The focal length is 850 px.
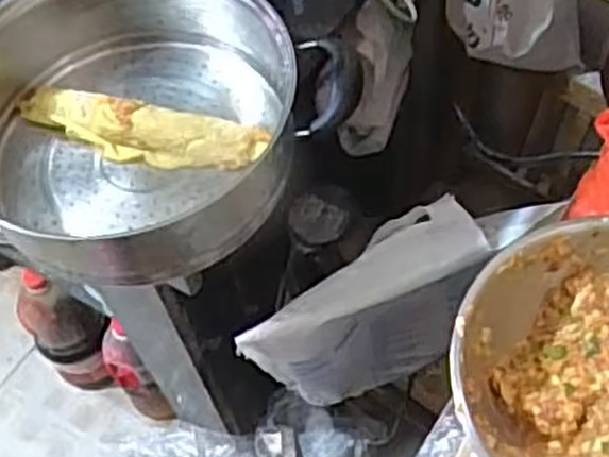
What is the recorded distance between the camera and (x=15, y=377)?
1395mm

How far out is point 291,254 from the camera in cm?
95.2

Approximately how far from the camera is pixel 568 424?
18.96 inches

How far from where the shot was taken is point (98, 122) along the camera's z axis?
2.220 feet

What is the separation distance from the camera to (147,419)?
1.312 m

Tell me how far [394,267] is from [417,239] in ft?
0.122

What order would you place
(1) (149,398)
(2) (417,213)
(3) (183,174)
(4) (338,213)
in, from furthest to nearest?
(1) (149,398), (4) (338,213), (2) (417,213), (3) (183,174)

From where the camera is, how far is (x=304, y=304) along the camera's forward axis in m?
0.704

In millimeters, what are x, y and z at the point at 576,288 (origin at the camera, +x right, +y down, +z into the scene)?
(170, 38, 519)

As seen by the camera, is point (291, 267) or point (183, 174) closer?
point (183, 174)

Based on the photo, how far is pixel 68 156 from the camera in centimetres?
68.1

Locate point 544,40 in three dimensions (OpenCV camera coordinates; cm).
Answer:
(22.9, -17.9, 79.3)

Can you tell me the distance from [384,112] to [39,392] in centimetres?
80.5

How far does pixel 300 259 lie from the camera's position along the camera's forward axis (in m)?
0.951

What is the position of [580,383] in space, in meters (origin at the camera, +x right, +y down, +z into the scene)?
(0.161, 0.090, 0.486)

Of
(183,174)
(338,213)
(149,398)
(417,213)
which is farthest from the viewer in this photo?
(149,398)

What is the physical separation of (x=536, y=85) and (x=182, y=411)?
2.403 feet

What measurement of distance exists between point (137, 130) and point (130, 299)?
24.30 inches

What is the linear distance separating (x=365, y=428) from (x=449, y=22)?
1.813 ft

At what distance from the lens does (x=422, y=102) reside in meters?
0.989

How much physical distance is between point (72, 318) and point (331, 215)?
454mm

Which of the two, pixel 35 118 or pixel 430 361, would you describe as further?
pixel 430 361

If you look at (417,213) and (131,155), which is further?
(417,213)
